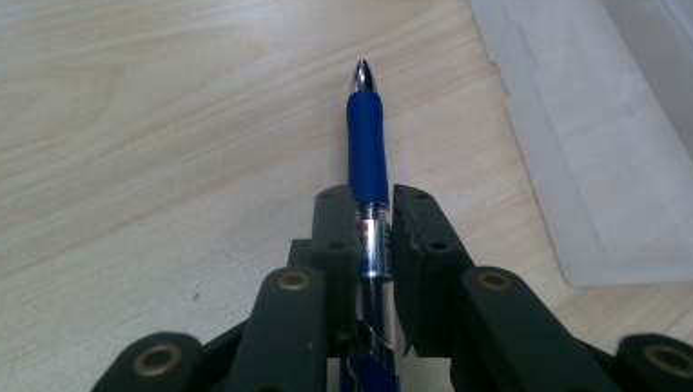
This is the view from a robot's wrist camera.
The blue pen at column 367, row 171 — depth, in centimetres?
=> Close to 10.4cm.
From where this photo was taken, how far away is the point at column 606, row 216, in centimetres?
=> Somewhere near 13.7cm.
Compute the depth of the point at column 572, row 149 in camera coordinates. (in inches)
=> 5.9in, roughly.
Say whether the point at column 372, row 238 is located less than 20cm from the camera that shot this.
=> yep
